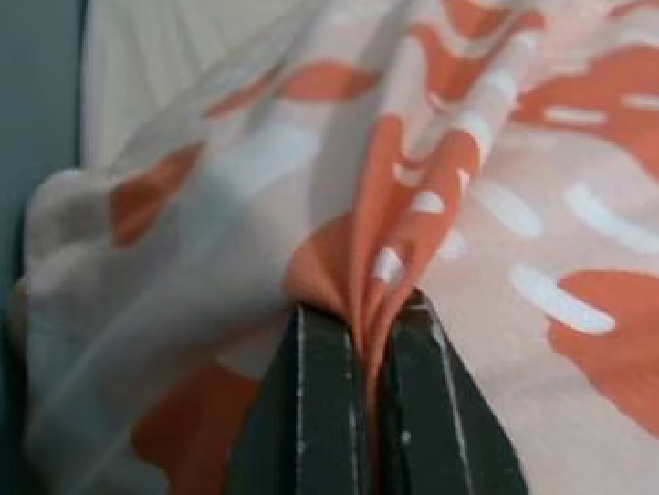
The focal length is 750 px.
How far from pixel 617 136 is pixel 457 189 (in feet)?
0.17

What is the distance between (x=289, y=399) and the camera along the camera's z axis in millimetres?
79

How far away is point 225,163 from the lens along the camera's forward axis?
146 millimetres

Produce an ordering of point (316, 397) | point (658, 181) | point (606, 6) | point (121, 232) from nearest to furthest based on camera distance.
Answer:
point (316, 397) < point (658, 181) < point (121, 232) < point (606, 6)

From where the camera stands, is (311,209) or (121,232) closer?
(311,209)

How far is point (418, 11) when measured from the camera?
186 mm

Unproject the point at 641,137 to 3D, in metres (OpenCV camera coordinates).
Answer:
(0.066, -0.023, 0.161)

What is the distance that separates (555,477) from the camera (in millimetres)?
99

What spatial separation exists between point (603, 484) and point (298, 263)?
50mm

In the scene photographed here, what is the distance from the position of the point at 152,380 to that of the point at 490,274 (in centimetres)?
6.3

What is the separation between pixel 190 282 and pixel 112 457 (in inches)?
1.65

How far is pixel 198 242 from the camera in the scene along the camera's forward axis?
13.5cm

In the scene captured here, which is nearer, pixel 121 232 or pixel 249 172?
pixel 249 172

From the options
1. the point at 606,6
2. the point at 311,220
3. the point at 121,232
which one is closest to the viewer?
the point at 311,220

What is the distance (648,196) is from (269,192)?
7.4 cm

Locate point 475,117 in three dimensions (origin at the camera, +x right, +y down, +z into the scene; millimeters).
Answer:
(29, -26, 153)

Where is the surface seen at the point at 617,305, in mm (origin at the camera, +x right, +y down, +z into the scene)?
(47, 9, 125)

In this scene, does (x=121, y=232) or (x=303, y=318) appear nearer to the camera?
(x=303, y=318)

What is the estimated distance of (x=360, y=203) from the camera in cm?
12.0

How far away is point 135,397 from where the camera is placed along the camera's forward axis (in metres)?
0.14

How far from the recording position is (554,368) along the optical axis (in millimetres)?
112

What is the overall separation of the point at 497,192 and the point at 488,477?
74mm

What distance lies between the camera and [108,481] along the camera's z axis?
14.5cm
